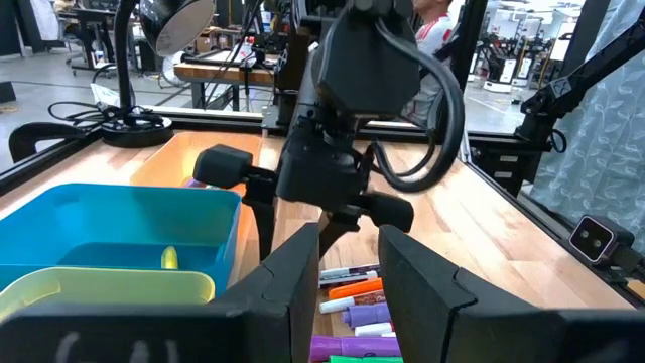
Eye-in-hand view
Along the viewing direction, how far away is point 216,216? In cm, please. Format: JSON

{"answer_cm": 35.0}

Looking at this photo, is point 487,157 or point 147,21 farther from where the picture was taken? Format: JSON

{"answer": "point 487,157"}

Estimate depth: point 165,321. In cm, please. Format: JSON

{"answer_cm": 3.5}

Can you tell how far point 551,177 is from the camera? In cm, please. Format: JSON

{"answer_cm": 313.5}

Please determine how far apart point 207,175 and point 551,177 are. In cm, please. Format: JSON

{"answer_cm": 368.0}

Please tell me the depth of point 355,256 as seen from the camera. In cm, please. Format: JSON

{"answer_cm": 37.4}

